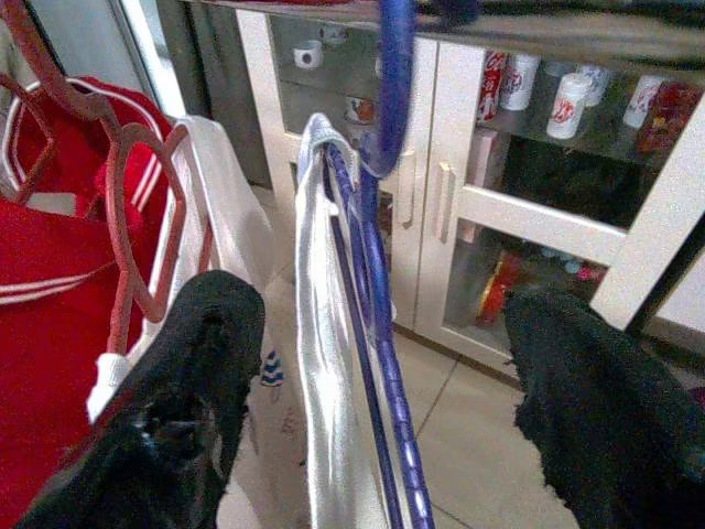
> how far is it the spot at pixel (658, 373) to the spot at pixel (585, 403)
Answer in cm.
1.2
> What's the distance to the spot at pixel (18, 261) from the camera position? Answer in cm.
21.3
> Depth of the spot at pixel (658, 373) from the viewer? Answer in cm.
6.7
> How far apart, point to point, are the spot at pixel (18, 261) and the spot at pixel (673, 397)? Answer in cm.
25.6
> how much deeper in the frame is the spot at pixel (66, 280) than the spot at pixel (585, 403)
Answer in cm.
15.8
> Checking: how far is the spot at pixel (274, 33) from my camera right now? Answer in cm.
75.7
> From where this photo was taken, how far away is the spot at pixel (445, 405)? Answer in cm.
98.2
